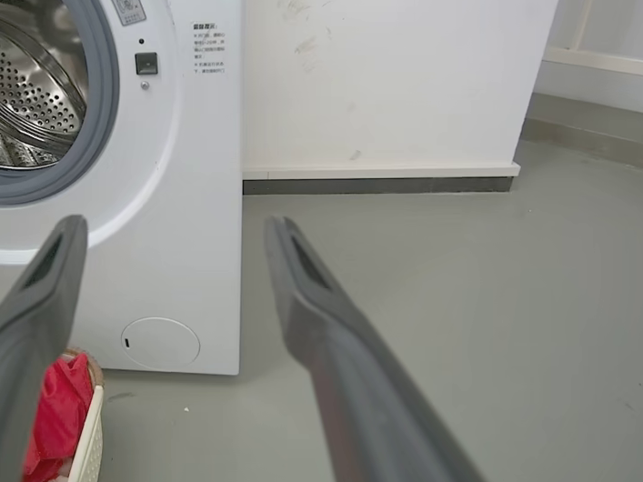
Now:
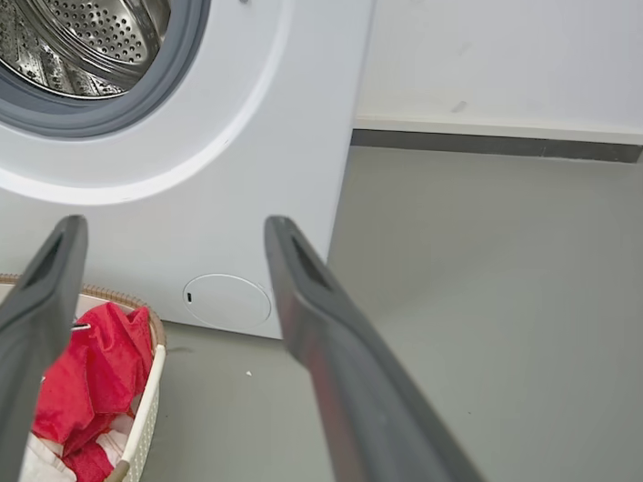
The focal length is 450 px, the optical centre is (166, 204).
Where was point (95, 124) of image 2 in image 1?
[31, 191]
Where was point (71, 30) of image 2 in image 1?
[8, 106]
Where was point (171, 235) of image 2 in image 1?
[104, 286]
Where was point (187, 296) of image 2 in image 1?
[125, 341]
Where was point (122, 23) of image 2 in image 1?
[55, 98]
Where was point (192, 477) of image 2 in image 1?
out of view
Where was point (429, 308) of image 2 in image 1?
hidden
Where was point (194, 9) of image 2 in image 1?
[106, 95]
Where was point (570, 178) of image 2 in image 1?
[455, 209]
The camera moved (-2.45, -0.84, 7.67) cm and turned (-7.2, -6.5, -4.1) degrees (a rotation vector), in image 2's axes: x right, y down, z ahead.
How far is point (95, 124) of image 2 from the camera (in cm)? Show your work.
Match in image 1: (31, 191)
Lens distortion: small
With the camera's turn undone = (31, 191) rotated by (7.2, 6.5, 4.1) degrees = (87, 127)
Parallax in x = 87 - 95 = -8 px, too small to triangulate
Depth by eye: about 49.5 cm
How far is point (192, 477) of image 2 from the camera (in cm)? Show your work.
Match in image 1: out of view, so can't triangulate
Depth by eye: about 51.3 cm
